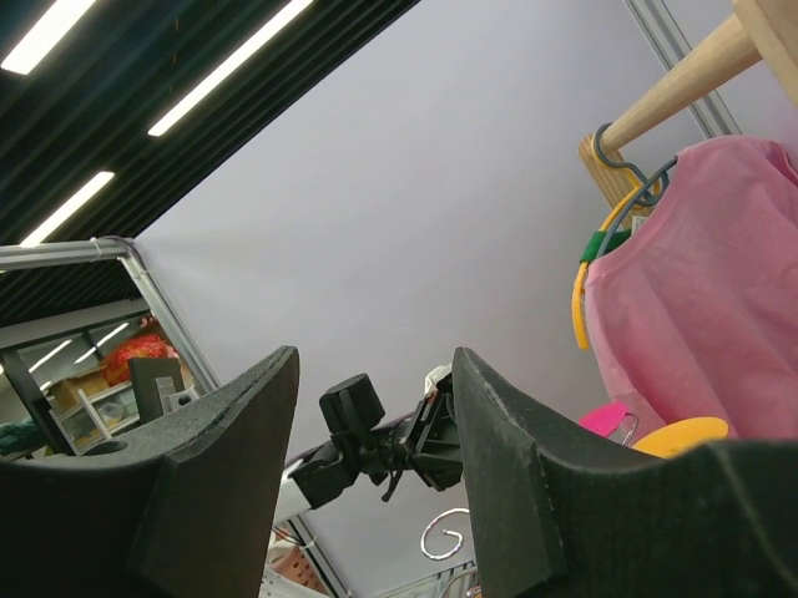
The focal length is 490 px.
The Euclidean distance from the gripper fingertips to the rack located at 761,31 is 0.214 metres.
